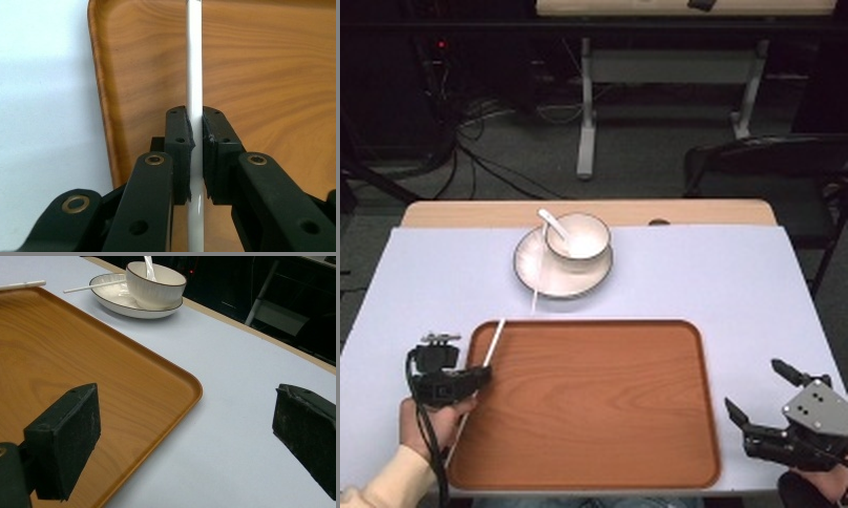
Input: How far off is the thin white chopstick at x=194, y=63 from whoever took this picture?
Output: 9.4 cm
Input: How much more distant than the surface at x=239, y=165 is the surface at x=322, y=189?
Output: 6.1 cm
Input: Please estimate how far the thin white chopstick at x=194, y=63 lies from the brown wooden tray at x=295, y=79.
Output: 9.5 cm
Input: Given 7 cm, is the brown wooden tray at x=295, y=79 nearer the camera than that? True or false?
Output: false
Input: Work out how far the surface at x=44, y=152 is from the camera's viewpoint.
Output: 10.0 cm
Input: Find the depth of the surface at x=309, y=111.
Output: 14.6 cm
Input: how far is it the surface at x=205, y=205 to the surface at x=13, y=198
Output: 8.2 cm
Input: Is the surface at x=13, y=198 farther from the camera than the surface at x=275, y=96, or is it the other way around?
Output: the surface at x=275, y=96
